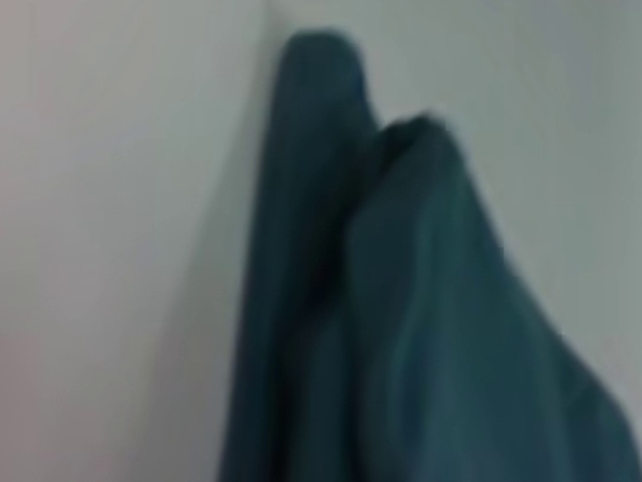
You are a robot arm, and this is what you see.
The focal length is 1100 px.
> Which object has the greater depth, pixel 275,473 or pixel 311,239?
Pixel 311,239.
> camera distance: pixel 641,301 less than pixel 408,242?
No.
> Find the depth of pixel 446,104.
39 cm.
